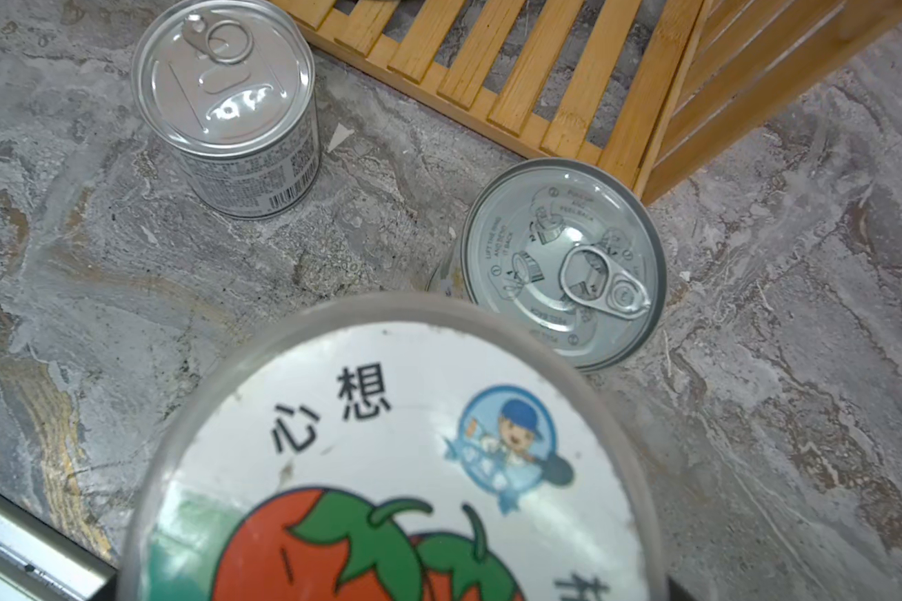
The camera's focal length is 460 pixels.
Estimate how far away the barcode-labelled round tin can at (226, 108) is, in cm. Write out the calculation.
True size ≈ 7.1 cm
Edge pixels: (172, 146), (310, 51)
Apparent size = √((310 − 172)² + (146 − 51)²) = 168 px
Depth = focal length × true size / apparent size = 460 × 7.1 / 168 = 19.4 cm
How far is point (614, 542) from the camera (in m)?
0.075
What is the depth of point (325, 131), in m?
0.264
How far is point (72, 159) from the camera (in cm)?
24.8
